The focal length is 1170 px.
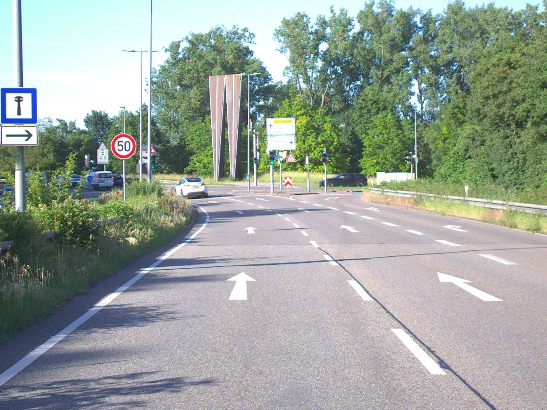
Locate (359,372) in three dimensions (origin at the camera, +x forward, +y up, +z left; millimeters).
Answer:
(9705, -1375, -710)

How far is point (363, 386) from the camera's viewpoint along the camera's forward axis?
899 centimetres

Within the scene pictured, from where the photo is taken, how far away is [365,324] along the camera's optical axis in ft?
42.8

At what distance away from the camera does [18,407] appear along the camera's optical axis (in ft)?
26.7

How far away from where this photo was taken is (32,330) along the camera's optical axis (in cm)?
1221

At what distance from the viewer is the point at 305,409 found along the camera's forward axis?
8027 mm

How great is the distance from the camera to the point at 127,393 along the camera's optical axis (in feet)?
28.4

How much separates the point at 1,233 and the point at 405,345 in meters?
6.45

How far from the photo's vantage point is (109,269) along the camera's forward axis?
19.3 m

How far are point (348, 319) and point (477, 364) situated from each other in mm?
3443

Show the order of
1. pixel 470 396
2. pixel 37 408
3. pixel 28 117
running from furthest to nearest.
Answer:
pixel 28 117 → pixel 470 396 → pixel 37 408

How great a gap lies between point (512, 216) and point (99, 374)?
32.0 metres

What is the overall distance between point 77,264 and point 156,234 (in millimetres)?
10628

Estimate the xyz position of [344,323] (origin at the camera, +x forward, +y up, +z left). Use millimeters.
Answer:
(13080, -1311, -793)

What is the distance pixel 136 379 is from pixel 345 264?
43.6 ft

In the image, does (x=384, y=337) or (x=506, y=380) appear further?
(x=384, y=337)

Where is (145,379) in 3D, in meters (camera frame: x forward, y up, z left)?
(9.32, -1.38, 1.02)

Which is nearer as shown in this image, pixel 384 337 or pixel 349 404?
pixel 349 404

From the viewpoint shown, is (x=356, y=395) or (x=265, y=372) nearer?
(x=356, y=395)

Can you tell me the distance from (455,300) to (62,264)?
5.63m

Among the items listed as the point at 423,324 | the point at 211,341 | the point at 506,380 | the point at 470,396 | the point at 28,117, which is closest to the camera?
the point at 470,396

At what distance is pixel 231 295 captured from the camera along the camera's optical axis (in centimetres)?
1617

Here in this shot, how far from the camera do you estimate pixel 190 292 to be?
16.6 meters
